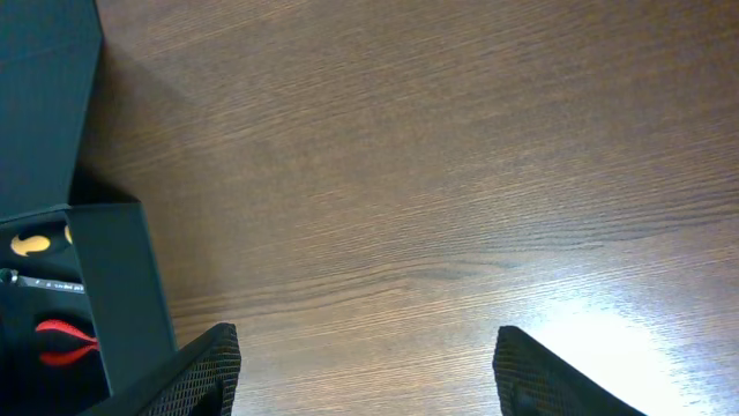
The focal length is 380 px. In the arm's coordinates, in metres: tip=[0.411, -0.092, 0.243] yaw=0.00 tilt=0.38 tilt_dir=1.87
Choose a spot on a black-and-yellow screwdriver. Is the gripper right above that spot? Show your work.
Black-and-yellow screwdriver: pixel (44, 238)
Spot straight below the gripper: (399, 226)
Error right in the picture ≈ -0.341 m
Error up in the picture ≈ -0.015 m
Picture right, in the arm's axes = (cos(yaw), sin(yaw)) = (cos(0.00), sin(0.00)) = (1.000, 0.000)
Picture up, in the arm's axes = (-sin(yaw), cos(yaw)) = (0.000, 1.000)
Move = error right × picture right + error up × picture up = -0.341 × (1.000, 0.000) + (-0.015) × (0.000, 1.000) = (-0.341, -0.015) m
Target = tip + move = (0.411, -0.092) + (-0.341, -0.015) = (0.070, -0.107) m
Distance to move = √((-0.341)² + (-0.015)²) = 0.341 m
Lined up (within 0.02 m)? 0.341 ≥ 0.02, so no
